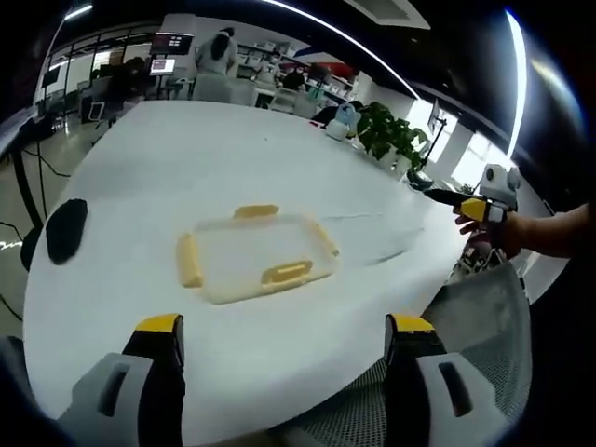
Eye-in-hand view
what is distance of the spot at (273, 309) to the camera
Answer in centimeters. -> 18.3 centimeters
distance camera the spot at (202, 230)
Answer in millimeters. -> 227 millimeters
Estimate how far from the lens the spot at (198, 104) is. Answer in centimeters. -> 74.8 centimeters
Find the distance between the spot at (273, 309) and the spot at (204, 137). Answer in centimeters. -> 46.6 centimeters
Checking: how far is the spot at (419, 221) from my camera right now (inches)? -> 20.4 inches
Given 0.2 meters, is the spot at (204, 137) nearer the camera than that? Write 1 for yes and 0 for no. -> 0
